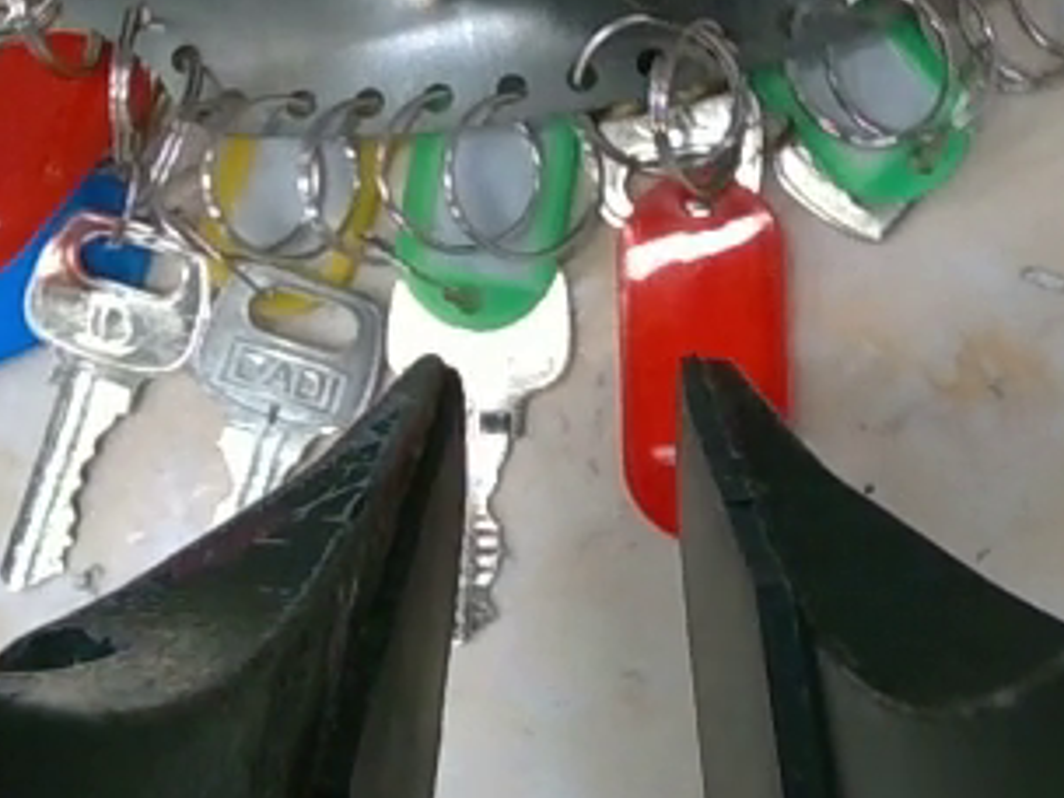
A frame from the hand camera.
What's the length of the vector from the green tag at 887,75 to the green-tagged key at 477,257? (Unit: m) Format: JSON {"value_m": 0.061}
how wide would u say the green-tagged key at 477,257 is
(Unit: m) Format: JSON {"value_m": 0.023}
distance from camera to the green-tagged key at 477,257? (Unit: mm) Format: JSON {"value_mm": 188}
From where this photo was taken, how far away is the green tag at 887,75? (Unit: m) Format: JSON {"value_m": 0.189}
